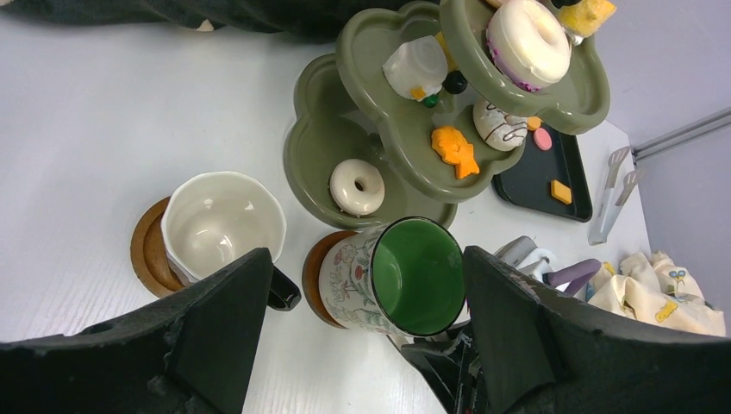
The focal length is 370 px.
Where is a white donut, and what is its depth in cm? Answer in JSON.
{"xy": [356, 180], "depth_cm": 44.1}
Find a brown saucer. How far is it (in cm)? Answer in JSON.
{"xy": [315, 256], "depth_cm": 40.8}
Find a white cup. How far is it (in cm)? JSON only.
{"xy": [224, 215], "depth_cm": 33.4}
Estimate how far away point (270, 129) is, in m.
0.437
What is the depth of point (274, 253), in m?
0.284
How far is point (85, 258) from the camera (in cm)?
31.4
